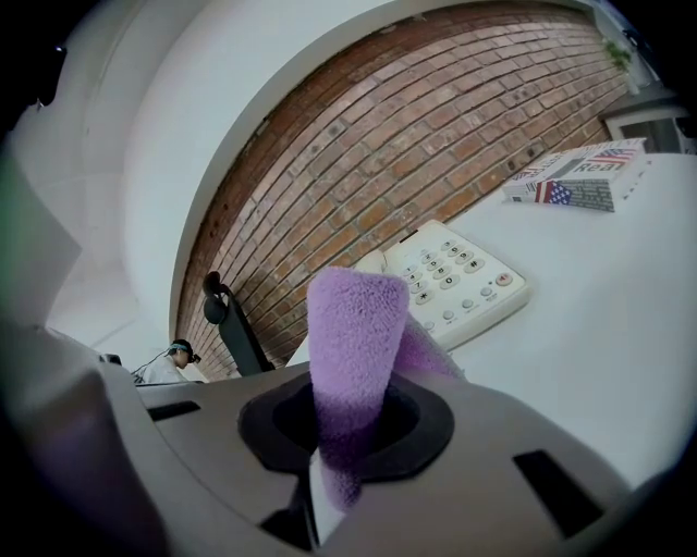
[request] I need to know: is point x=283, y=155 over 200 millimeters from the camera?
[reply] Yes.
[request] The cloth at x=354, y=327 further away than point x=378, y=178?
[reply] No.
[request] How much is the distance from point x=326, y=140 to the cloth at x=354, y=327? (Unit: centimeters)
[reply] 59.7 centimeters.
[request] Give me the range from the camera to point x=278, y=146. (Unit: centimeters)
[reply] 47.0 centimeters.
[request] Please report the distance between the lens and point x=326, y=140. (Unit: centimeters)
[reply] 43.5 centimeters.
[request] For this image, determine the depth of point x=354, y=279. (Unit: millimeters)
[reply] 62 millimeters.
